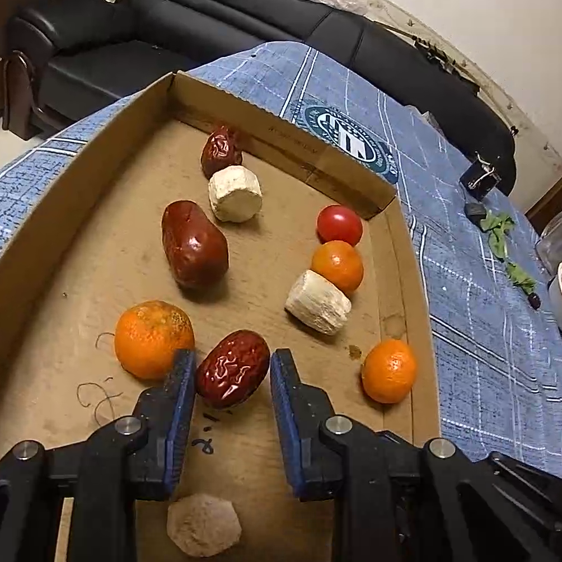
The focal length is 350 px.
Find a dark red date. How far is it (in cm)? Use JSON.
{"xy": [234, 368], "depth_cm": 11.0}
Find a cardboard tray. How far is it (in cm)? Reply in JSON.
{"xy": [32, 366], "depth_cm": 11.7}
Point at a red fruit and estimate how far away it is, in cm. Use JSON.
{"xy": [336, 222], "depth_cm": 21.7}
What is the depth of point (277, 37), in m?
1.097
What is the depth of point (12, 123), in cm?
113.1
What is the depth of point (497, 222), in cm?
43.3
